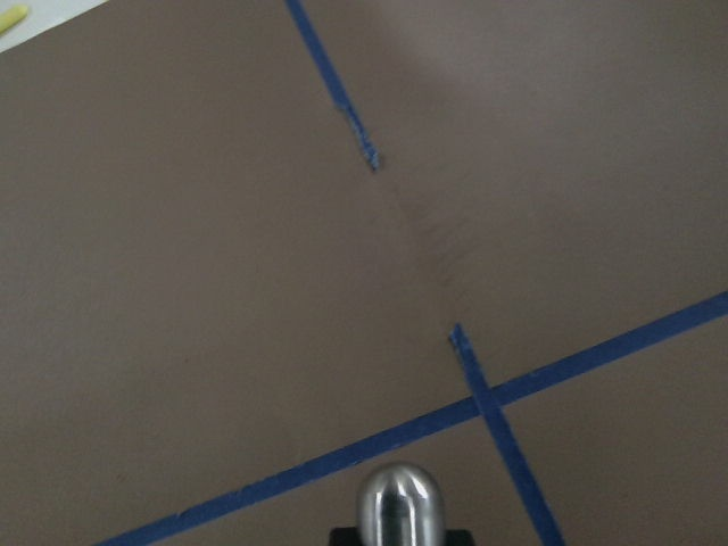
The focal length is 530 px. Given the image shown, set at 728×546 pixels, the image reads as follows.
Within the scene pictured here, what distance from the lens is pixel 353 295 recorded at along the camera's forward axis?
292 mm

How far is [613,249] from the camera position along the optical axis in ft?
0.887

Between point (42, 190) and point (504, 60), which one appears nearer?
point (504, 60)

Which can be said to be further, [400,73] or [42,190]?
[42,190]

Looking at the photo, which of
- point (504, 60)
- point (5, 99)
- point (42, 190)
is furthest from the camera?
point (5, 99)

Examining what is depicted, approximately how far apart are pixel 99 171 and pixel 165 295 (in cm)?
11.2

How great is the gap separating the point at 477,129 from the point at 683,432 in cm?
18.9

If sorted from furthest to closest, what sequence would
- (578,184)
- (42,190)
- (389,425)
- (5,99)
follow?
(5,99) > (42,190) > (578,184) > (389,425)

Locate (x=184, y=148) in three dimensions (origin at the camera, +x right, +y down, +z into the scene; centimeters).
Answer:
(-11.9, -8.5, 35.1)

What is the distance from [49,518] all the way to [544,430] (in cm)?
26.6

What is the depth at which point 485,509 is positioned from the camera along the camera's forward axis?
24.3 cm

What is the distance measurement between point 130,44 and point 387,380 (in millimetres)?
319

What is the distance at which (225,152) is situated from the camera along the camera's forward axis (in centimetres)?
34.3

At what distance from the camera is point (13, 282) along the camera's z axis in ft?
1.130

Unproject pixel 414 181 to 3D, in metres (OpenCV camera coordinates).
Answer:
(0.029, -0.055, 0.307)

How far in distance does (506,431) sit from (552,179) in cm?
13.7

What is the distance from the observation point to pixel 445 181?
0.994 ft

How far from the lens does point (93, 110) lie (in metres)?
0.380

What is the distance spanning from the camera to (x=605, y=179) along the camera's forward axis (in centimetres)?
28.4

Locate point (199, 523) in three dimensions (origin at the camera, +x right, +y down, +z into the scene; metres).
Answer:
(-0.084, 0.126, 0.269)

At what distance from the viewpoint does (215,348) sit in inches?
11.76

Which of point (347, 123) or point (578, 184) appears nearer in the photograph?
point (578, 184)

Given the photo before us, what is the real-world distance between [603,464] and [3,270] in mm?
375
